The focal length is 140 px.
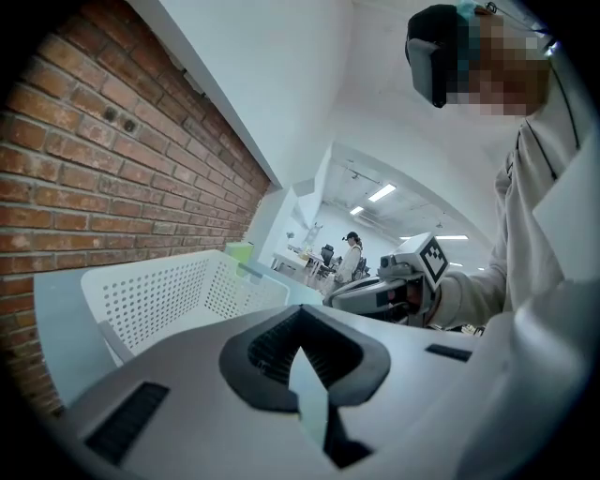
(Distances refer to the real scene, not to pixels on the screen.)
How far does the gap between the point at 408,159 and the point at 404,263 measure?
1.726 m

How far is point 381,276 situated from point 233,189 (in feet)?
2.956

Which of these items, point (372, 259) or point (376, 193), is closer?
point (376, 193)

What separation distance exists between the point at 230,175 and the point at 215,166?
0.454 ft

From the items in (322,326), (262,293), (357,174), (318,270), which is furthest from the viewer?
(318,270)

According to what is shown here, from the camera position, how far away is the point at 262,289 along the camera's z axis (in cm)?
39.4

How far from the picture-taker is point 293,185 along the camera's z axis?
1.271m

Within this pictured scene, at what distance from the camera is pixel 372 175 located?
3.099 m

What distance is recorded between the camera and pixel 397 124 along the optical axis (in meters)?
1.237

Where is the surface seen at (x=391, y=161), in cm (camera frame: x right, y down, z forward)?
(96.7, -81.6, 125.4)

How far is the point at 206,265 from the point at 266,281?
0.184 meters

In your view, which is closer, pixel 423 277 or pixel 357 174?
pixel 423 277

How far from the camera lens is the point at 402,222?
15.364 feet

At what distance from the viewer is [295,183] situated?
1247 mm

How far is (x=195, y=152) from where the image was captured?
1.490ft

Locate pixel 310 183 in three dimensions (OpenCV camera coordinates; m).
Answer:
(0.101, -0.529, 1.308)

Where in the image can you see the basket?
(159, 295)

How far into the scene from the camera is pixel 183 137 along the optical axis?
369 millimetres
